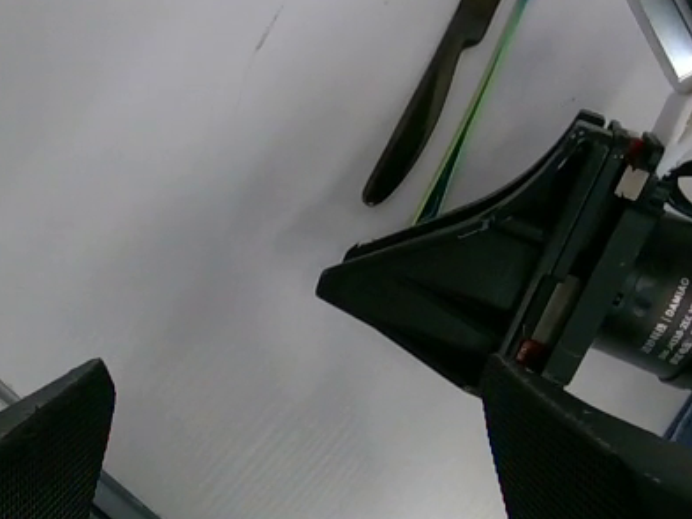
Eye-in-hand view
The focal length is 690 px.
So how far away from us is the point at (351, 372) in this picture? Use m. 0.332 metres
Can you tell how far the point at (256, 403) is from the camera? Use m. 0.325 metres
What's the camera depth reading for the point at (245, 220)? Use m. 0.337 metres
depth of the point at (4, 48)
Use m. 0.336 metres
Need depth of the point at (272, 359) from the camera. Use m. 0.329 metres
